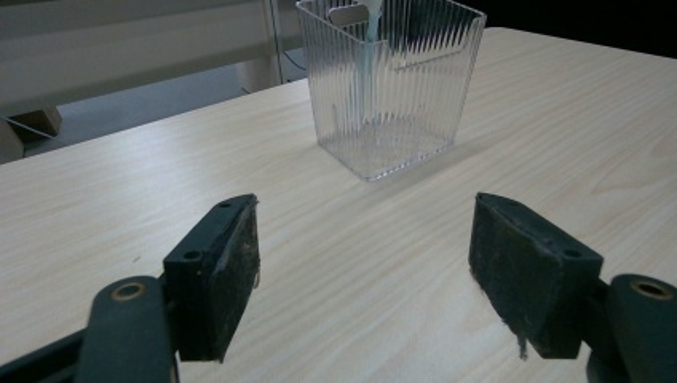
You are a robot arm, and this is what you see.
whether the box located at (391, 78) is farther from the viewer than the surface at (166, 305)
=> Yep.
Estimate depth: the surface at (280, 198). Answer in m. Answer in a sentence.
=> The depth is 0.258 m.
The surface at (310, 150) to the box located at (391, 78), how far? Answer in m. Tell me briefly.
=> Around 0.112 m.
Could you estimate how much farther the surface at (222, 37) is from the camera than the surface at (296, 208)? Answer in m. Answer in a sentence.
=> It's 1.193 m deeper.
